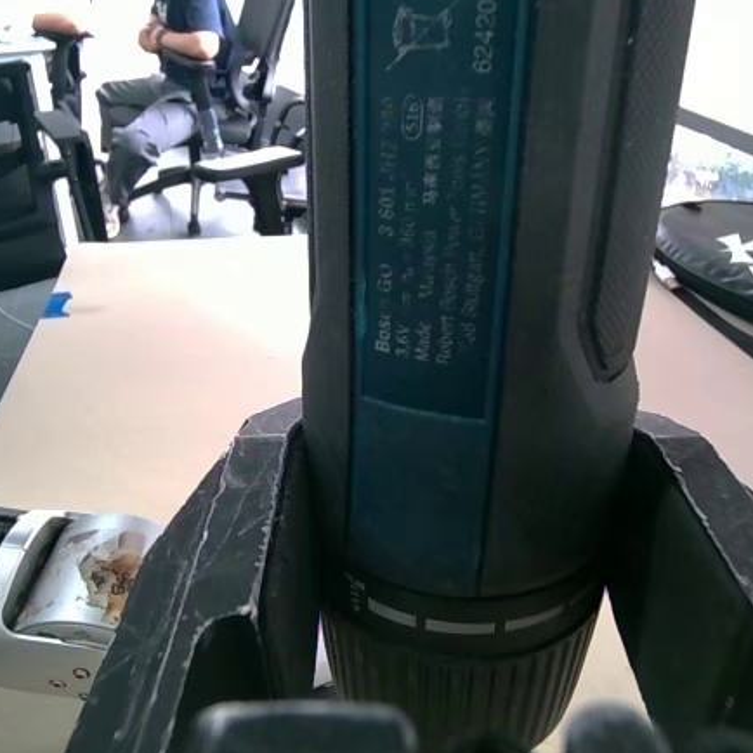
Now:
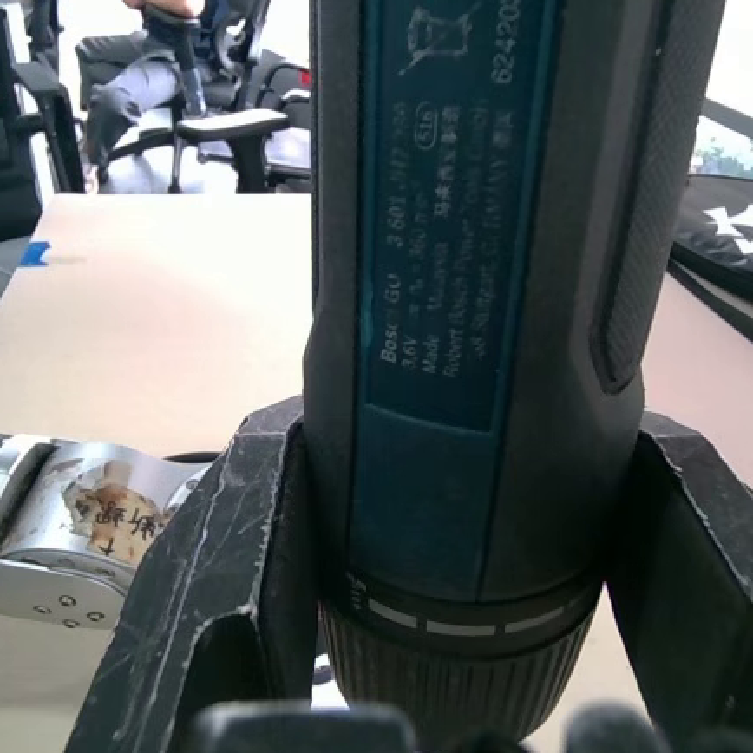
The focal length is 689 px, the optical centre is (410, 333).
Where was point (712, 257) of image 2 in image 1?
[726, 286]
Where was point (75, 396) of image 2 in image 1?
[97, 448]
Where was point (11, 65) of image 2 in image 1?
[34, 113]
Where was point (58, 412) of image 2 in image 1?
[80, 465]
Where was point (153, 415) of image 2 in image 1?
[173, 466]
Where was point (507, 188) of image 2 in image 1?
moved
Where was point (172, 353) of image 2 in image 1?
[191, 401]
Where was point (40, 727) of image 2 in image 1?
out of view
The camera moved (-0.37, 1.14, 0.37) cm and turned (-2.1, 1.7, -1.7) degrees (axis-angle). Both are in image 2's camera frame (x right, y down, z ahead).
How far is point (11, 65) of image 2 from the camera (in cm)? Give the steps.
Same point in image 1: (34, 113)
Lens distortion: small
Without the rotation = (34, 113) rotated by (2.1, -1.7, 1.7) degrees = (9, 69)
Parallax in y = 69 − 65 = 4 px, too small to triangulate
Depth by eye ≈ 126.8 cm
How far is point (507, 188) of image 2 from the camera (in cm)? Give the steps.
Same point in image 1: it moved, so can't triangulate
Depth by eye ≈ 5.6 cm
